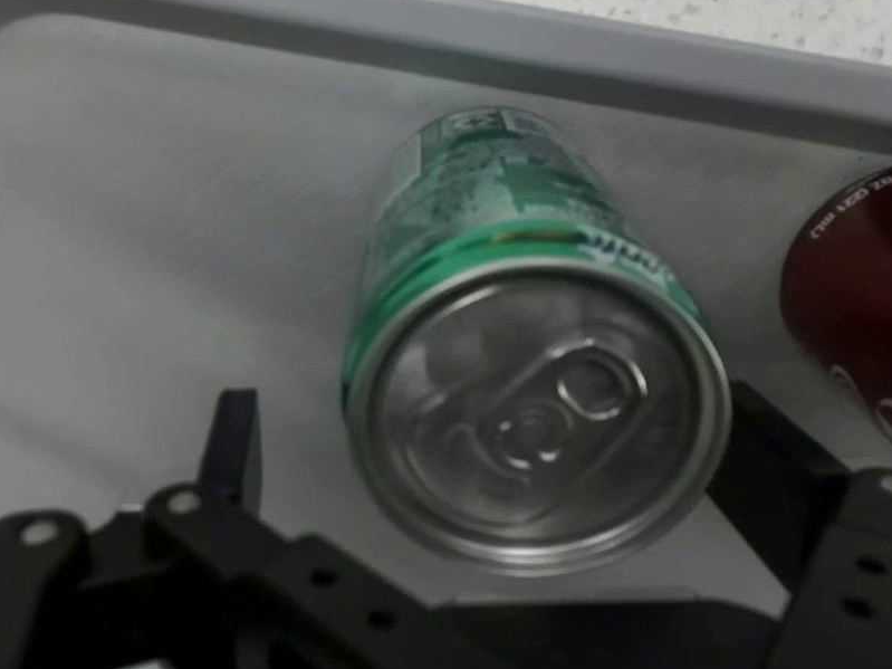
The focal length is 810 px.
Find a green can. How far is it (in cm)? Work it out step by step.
Position in the image: (538, 389)
Edges: (363, 472), (646, 249)
Apparent size = sqrt((646 - 363)**2 + (472 - 249)**2) = 360 px
Real size ~ 5.3 cm
Distance = focal length * real size / apparent size = 810 * 5.3 / 360 = 11.9 cm
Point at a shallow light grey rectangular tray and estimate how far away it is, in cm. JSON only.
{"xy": [132, 107], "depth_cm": 20.9}
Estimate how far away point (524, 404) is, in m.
0.120
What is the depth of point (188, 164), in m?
0.214
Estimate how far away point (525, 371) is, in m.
0.118
